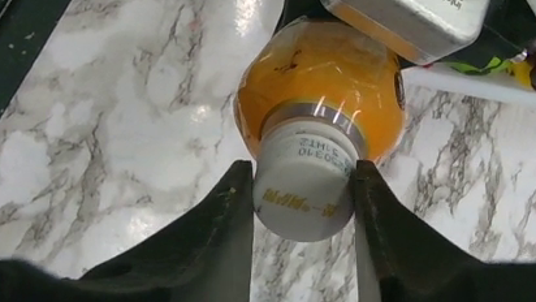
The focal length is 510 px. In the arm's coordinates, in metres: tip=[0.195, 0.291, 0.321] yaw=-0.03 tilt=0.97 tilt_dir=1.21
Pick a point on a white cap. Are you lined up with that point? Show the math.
White cap: at (307, 159)
Where the gripper would land if lowered straight down: (306, 174)
Error right in the image ≈ -0.005 m
Error up in the image ≈ 0.005 m
Image right, in the arm's axes = (cos(yaw), sin(yaw)) = (cos(-0.03), sin(-0.03)) = (1.000, -0.030)
Image up, in the arm's axes = (-sin(yaw), cos(yaw)) = (0.030, 1.000)
Move = error right * image right + error up * image up = -0.005 * (1.000, -0.030) + 0.005 * (0.030, 1.000) = (-0.005, 0.005) m
Goal = tip + move = (0.195, 0.291) + (-0.005, 0.005) = (0.190, 0.296) m
Length of the move = sqrt((-0.005)^2 + 0.005^2) = 0.007 m
Lined up (within 0.02 m)? 0.007 < 0.02, so yes
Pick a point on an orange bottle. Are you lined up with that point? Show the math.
Orange bottle: at (319, 107)
Where the gripper would land if lowered straight down: (306, 174)
Error right in the image ≈ 0.006 m
Error up in the image ≈ 0.019 m
Image right, in the arm's axes = (cos(yaw), sin(yaw)) = (cos(-0.03), sin(-0.03)) = (1.000, -0.030)
Image up, in the arm's axes = (-sin(yaw), cos(yaw)) = (0.030, 1.000)
Move = error right * image right + error up * image up = 0.006 * (1.000, -0.030) + 0.019 * (0.030, 1.000) = (0.007, 0.019) m
Goal = tip + move = (0.195, 0.291) + (0.007, 0.019) = (0.202, 0.310) m
Length of the move = sqrt(0.007^2 + 0.019^2) = 0.02025 m
Lined up (within 0.02 m)? 0.02025 >= 0.02, so no
